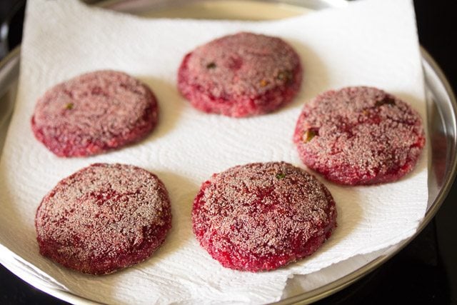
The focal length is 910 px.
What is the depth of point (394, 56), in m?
0.527
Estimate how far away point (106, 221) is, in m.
0.436
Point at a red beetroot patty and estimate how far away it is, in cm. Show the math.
Location: (262, 215)
Edge pixels: (192, 221), (335, 209)
Size in pixels = √((335 − 192)² + (221 − 209)²) = 144 px
True size ≈ 6.8 cm
Depth = focal length × true size / size in pixels = 910 × 6.8 / 144 = 43.0 cm
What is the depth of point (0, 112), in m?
0.527
